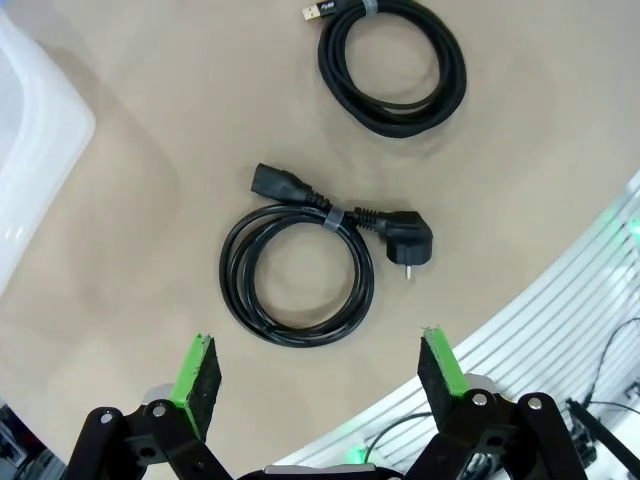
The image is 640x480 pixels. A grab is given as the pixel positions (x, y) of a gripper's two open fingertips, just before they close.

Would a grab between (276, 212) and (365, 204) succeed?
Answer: No

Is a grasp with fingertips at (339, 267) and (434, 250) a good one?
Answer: Yes

